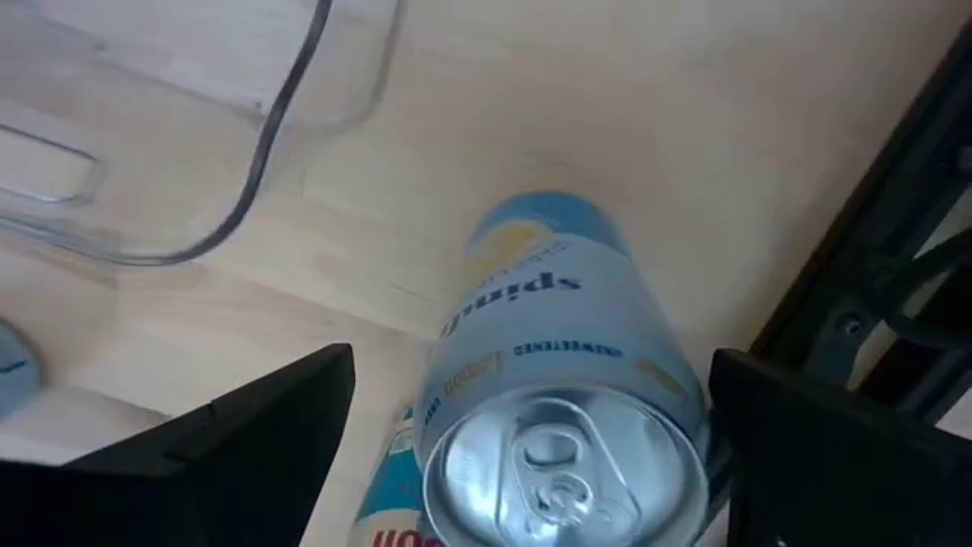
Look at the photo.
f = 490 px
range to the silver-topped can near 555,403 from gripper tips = 1.7 centimeters
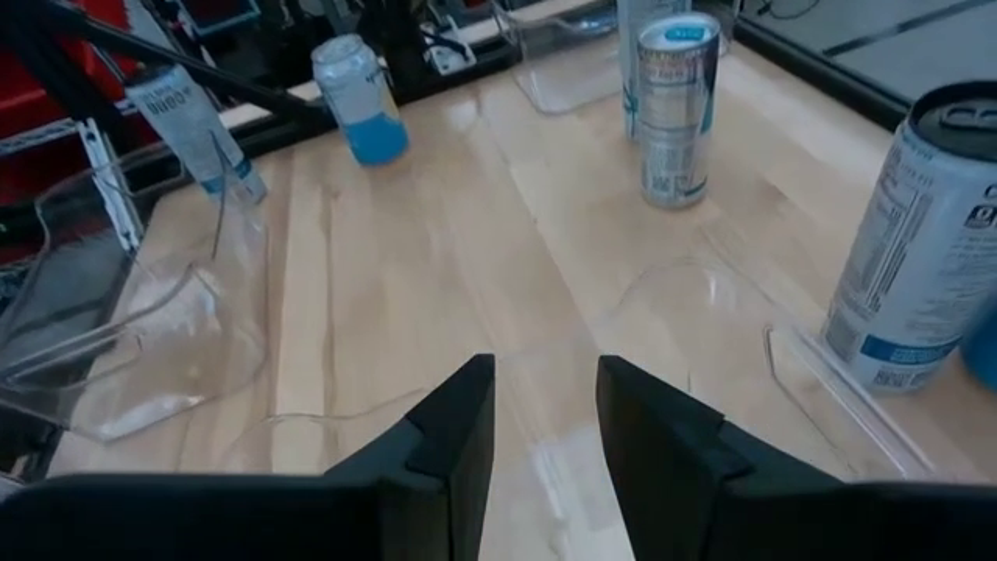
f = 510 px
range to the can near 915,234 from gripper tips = 19.0 centimeters
